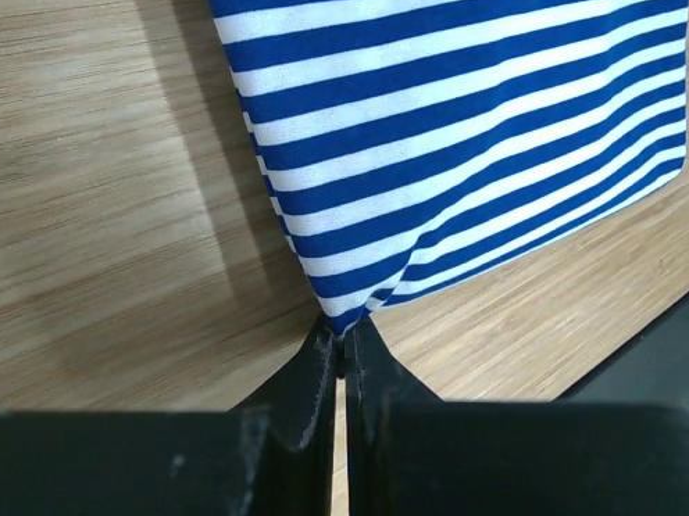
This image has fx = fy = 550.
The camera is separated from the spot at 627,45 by 17.6 cm.
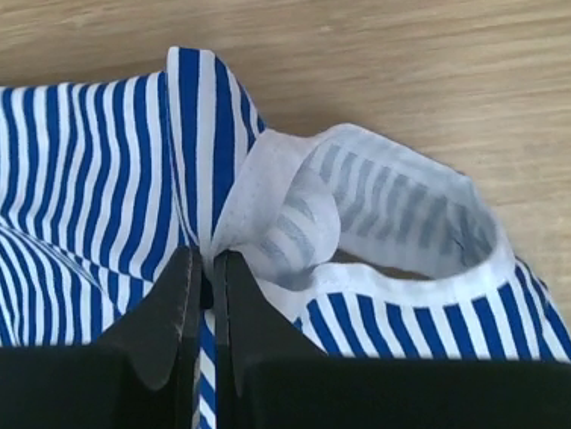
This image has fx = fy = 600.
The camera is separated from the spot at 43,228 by 24.4 cm.
